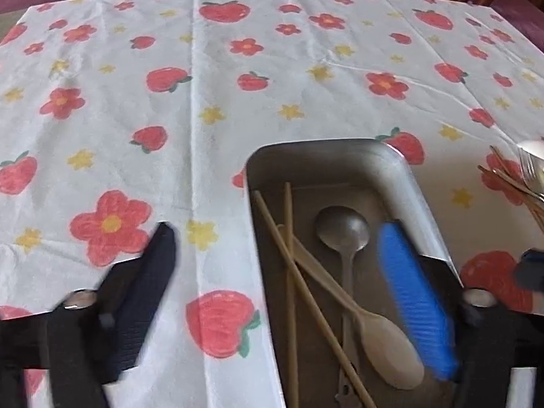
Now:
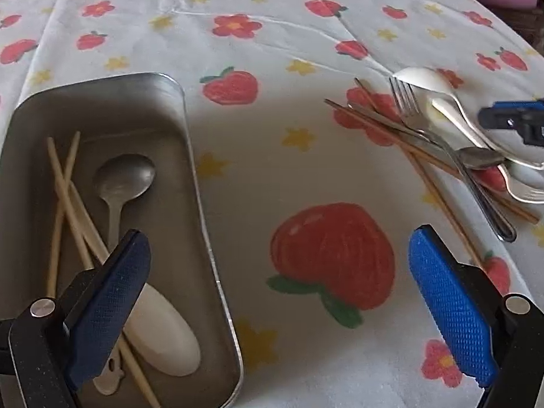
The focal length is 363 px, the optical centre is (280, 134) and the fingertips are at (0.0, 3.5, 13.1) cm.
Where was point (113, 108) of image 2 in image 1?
[325, 165]
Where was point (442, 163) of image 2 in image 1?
out of view
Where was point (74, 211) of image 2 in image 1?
[304, 260]
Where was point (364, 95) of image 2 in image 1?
[498, 160]
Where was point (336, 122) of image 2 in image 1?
[484, 184]
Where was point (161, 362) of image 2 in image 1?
[398, 378]
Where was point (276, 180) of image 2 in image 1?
[453, 232]
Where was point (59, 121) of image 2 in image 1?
[274, 172]
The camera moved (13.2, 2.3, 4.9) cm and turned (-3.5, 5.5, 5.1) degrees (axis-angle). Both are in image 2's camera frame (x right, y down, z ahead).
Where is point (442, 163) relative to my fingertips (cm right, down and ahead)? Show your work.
Same point in image 1: out of view, so can't triangulate
Depth by eye: about 26.9 cm
Right of the camera: about 12.9 cm
Down from the camera: about 2.3 cm
Offset = (right, down, depth) - fingertips = (12.9, 2.3, 26.9) - (0.0, 3.5, 13.1) = (12.9, -1.2, 13.8) cm
Is that point where the fingertips would close? no
